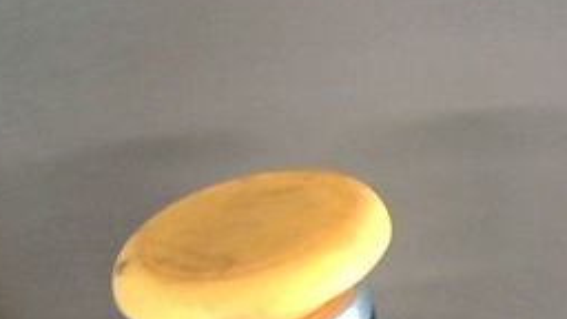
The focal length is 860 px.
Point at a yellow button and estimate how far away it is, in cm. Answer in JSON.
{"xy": [246, 255], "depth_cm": 11.3}
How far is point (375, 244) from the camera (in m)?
0.12
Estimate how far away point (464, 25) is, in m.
0.18
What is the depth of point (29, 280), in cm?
19.4
